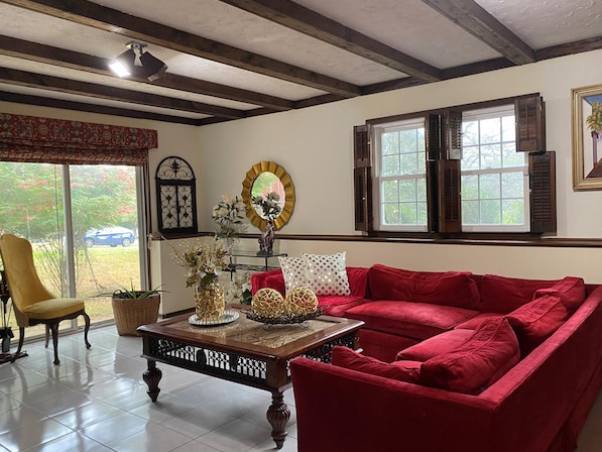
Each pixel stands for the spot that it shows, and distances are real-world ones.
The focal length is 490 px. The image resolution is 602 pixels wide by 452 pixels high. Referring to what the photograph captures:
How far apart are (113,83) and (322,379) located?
374 cm

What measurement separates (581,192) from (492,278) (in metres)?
0.93

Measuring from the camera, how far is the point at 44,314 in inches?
166

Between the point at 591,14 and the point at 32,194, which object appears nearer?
the point at 591,14

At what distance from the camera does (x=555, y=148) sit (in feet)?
12.5

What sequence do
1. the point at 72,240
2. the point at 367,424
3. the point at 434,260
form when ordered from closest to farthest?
the point at 367,424, the point at 434,260, the point at 72,240

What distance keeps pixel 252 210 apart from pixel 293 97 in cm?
147

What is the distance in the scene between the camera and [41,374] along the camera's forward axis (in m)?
3.92

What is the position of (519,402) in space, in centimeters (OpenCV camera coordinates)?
(72, 58, 161)

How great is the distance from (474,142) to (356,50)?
4.99 feet

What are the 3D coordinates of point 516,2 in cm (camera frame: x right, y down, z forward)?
(128, -133, 289)

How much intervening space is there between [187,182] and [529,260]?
13.7 ft

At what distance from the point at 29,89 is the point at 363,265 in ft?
11.8

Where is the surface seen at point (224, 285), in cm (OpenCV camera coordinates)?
(-89, 68, 570)

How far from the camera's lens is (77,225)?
5.31 meters

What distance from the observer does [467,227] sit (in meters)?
4.31

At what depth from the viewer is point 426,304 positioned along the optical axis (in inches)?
157

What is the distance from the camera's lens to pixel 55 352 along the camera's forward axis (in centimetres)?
420

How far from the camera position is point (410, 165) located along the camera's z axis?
15.4ft

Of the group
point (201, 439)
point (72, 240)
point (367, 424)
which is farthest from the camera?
point (72, 240)

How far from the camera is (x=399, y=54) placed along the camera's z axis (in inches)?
149

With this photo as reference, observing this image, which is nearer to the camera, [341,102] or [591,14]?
[591,14]

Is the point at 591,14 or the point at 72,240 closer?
the point at 591,14
